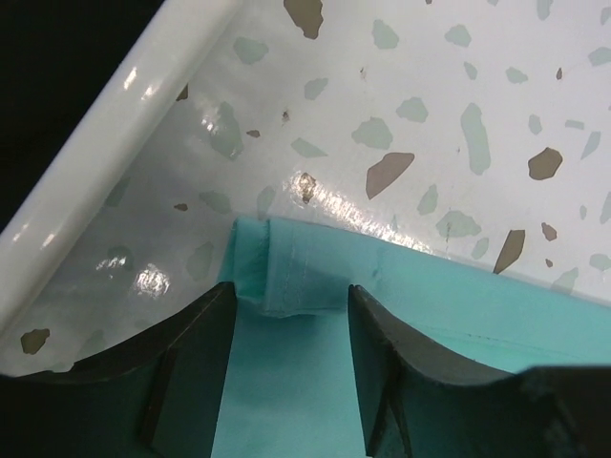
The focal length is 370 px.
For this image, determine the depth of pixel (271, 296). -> 15.1cm
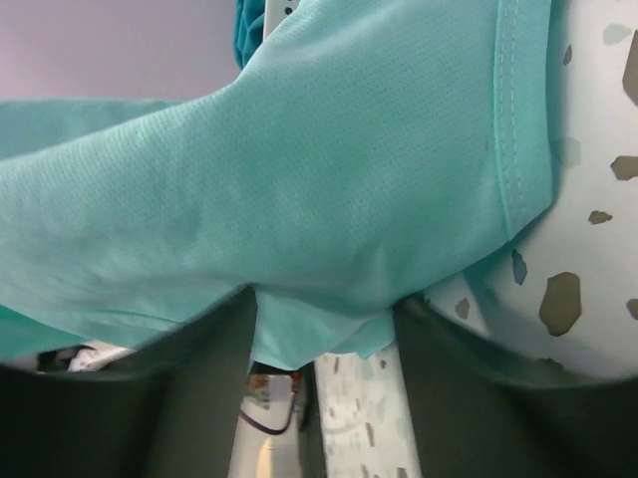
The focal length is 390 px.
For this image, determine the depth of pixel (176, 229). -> 11.8cm
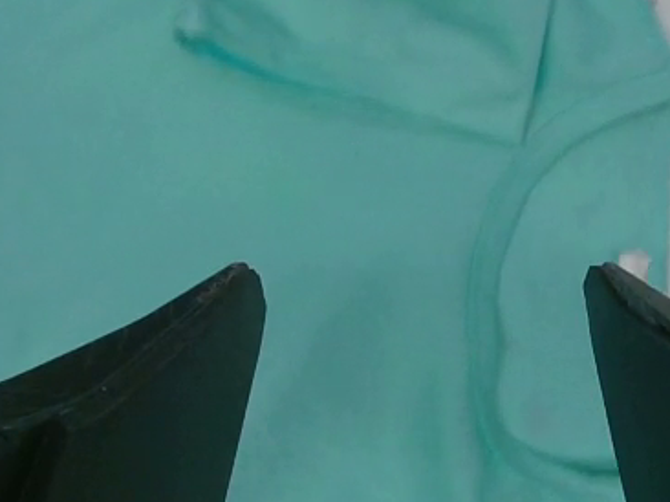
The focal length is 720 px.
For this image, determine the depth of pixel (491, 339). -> 32.2cm
